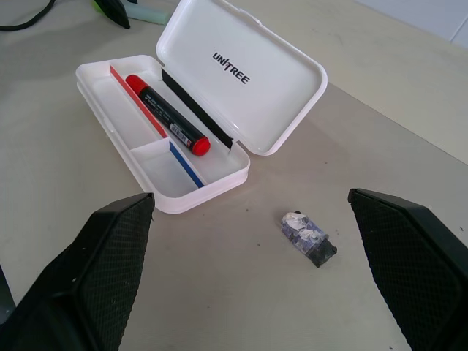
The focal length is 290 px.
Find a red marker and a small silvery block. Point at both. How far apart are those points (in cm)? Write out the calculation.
Red marker: at (167, 117), depth ≈ 26.6 cm
Small silvery block: at (306, 233), depth ≈ 20.4 cm
Offset across the image ≈ 14.8 cm
Depth offset = 26.6 - 20.4 = 6.2 cm
Total distance = √(offset across the image² + depth offset²) = √(14.8² + 6.2²) = 16.0 cm
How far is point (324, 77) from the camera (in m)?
0.217
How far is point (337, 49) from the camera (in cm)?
43.4
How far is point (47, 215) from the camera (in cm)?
19.9
